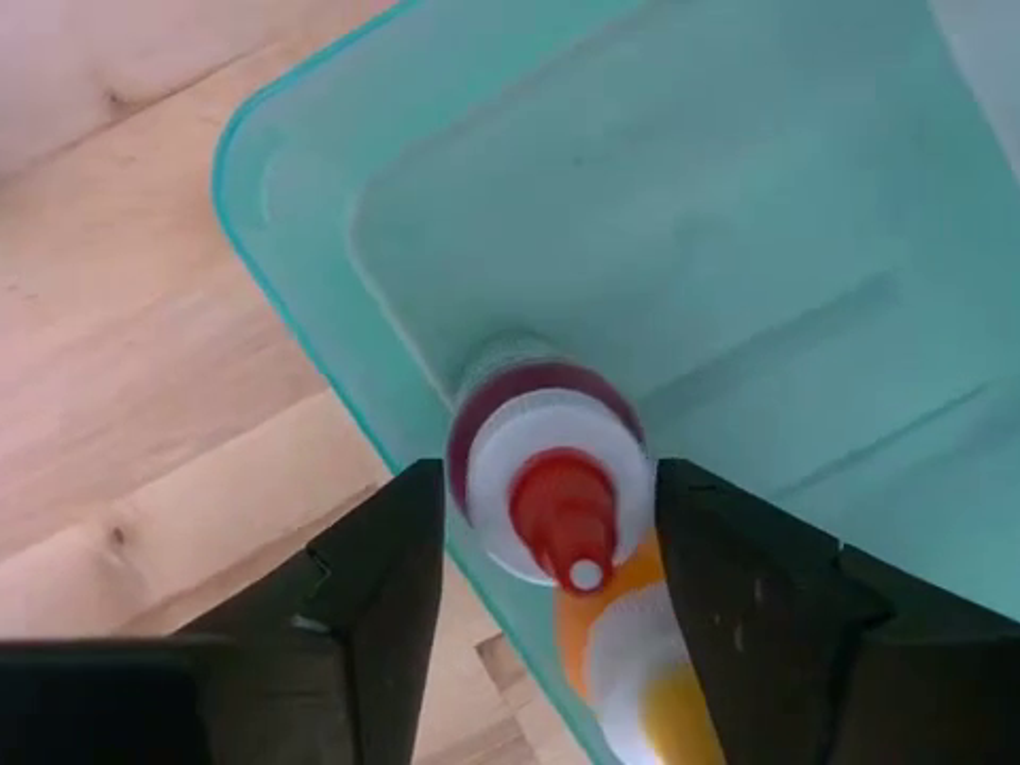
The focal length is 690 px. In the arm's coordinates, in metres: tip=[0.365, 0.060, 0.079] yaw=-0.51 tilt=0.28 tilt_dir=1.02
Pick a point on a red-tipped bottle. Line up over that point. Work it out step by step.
Red-tipped bottle: pixel (545, 479)
Where the gripper would land: (564, 498)
Gap right in the image ~ -0.005 m
Gap up in the image ~ 0.006 m
Image right, in the arm's axes = (cos(yaw), sin(yaw)) = (cos(-0.51), sin(-0.51)) = (0.873, -0.488)
Image up, in the arm's axes = (-sin(yaw), cos(yaw)) = (0.488, 0.873)
Move = gap right * image right + gap up * image up = -0.005 * (0.873, -0.488) + 0.006 * (0.488, 0.873) = (-0.001, 0.008) m
New position = tip + move = (0.365, 0.060) + (-0.001, 0.008) = (0.364, 0.068) m
Length of the move = sqrt((-0.001)**2 + 0.008**2) = 0.008 m
Lined up before moving (within 0.02 m)? 0.008 < 0.02, so yes
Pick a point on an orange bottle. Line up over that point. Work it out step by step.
Orange bottle: pixel (640, 659)
Where the gripper would land: (564, 498)
Gap right in the image ~ 0.011 m
Gap up in the image ~ -0.024 m
Image right, in the arm's axes = (cos(yaw), sin(yaw)) = (cos(-0.51), sin(-0.51)) = (0.873, -0.488)
Image up, in the arm's axes = (-sin(yaw), cos(yaw)) = (0.488, 0.873)
Move = gap right * image right + gap up * image up = 0.011 * (0.873, -0.488) + (-0.024) * (0.488, 0.873) = (-0.002, -0.026) m
New position = tip + move = (0.365, 0.060) + (-0.002, -0.026) = (0.363, 0.034) m
Length of the move = sqrt((-0.002)**2 + (-0.026)**2) = 0.026 m
Lined up before moving (within 0.02 m)? 0.026 >= 0.02, so no
